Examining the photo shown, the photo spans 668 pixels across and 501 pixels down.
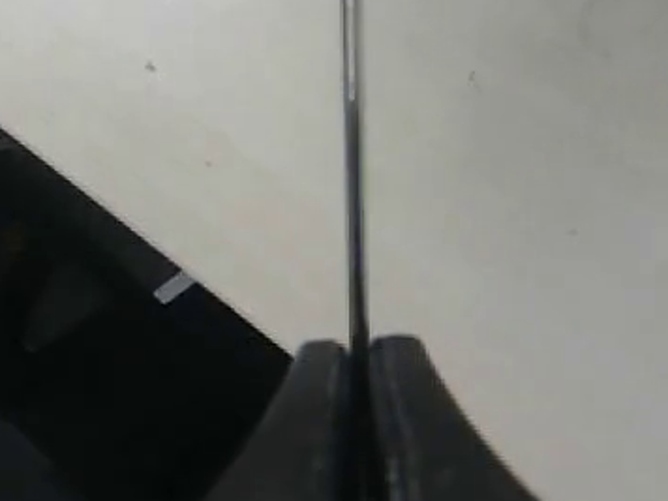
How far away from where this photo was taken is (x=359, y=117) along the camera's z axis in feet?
0.866

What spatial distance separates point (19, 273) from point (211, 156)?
222mm

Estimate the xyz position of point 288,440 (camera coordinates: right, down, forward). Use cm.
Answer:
(-0.4, 1.8, 9.3)

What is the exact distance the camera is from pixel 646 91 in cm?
22.7

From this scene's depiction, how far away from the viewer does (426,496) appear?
0.268 ft

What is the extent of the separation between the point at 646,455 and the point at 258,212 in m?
0.128

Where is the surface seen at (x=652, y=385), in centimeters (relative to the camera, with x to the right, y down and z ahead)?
(7.9, 3.3, 23.4)

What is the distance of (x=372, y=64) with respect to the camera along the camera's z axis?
26.0cm

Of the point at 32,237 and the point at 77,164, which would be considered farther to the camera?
the point at 32,237

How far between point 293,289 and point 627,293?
98 mm

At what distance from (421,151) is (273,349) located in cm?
8.2

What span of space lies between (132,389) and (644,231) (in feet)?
0.998

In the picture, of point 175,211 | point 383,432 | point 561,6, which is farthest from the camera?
point 175,211

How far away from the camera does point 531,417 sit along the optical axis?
0.820ft

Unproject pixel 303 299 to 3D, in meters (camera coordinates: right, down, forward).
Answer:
(-0.009, 0.014, 0.280)

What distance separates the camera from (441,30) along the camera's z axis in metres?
0.249

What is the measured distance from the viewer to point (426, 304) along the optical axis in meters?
0.261

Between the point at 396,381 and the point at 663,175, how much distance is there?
0.487 ft

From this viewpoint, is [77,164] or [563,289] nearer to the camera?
[563,289]

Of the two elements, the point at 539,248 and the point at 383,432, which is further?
the point at 539,248

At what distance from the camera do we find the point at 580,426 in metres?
0.244

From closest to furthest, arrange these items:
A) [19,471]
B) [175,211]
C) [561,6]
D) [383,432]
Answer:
[383,432], [561,6], [175,211], [19,471]

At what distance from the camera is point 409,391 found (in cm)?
10.1
